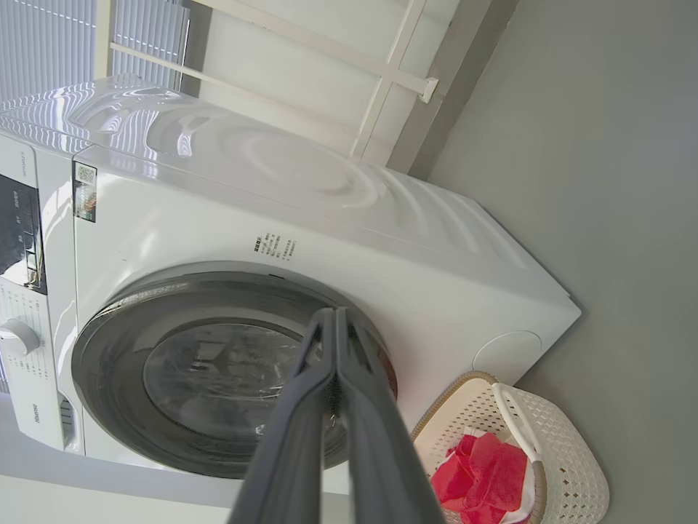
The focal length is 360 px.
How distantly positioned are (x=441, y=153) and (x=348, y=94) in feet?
1.282

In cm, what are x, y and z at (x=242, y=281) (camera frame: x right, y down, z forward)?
(-12.3, 2.2, 40.4)

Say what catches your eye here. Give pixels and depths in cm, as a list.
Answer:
- door [105,341]: 42.8 cm

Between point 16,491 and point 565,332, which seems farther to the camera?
point 16,491

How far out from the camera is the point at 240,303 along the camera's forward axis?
0.422m

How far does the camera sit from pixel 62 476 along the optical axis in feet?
4.884

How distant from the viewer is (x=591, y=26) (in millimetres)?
745

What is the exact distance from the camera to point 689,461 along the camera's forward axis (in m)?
0.384

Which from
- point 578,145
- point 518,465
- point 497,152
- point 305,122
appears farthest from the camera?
point 305,122

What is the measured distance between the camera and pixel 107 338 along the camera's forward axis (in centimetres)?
42.6

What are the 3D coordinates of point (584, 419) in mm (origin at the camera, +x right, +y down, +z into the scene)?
(338, 227, 514)

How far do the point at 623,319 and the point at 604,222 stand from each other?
0.540 feet

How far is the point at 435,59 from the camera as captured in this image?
4.249 feet

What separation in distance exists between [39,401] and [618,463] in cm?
86.4

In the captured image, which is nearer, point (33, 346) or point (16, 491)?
point (33, 346)

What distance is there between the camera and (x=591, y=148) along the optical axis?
66.2cm

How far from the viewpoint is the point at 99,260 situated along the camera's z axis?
1.376 ft

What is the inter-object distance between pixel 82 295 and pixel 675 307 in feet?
2.472
